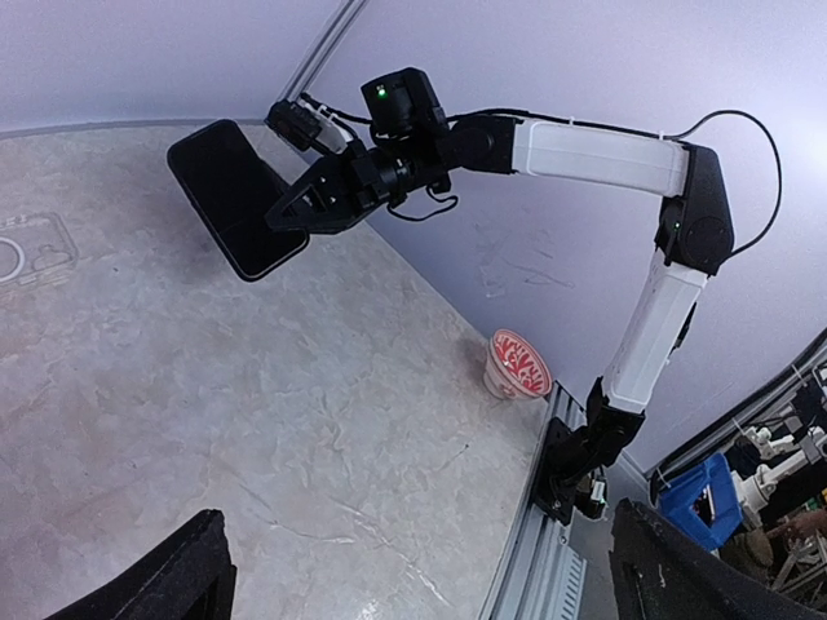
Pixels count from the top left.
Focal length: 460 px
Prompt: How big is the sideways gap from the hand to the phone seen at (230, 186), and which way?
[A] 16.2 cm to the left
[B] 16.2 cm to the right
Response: [A]

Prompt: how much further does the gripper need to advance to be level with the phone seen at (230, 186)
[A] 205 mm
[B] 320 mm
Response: [B]

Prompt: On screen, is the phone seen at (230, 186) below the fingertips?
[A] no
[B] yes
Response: [A]

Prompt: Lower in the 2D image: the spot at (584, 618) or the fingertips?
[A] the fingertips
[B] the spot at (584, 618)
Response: [B]

